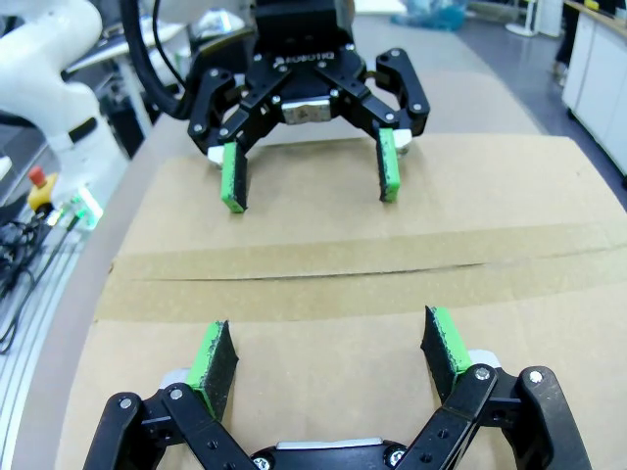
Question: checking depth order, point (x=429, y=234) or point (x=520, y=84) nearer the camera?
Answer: point (x=429, y=234)

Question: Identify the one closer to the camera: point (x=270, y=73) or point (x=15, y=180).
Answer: point (x=270, y=73)

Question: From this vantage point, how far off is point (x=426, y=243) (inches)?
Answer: 7.3

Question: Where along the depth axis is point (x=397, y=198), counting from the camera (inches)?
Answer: 8.2

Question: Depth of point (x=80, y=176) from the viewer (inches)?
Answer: 19.8

